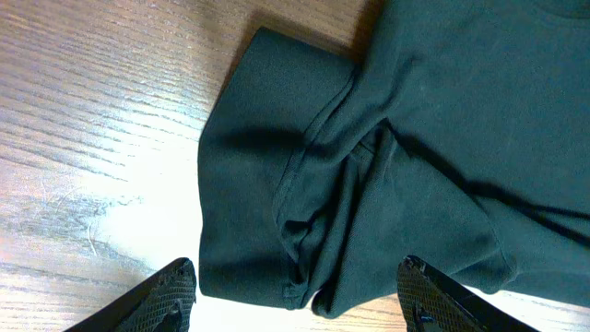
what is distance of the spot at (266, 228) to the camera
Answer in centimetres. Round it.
21
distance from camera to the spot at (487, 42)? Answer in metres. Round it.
0.22
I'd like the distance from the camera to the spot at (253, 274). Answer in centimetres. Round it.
22
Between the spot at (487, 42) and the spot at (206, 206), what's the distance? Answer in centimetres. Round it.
23
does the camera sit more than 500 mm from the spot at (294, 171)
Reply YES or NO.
NO
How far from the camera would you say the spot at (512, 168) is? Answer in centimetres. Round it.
26
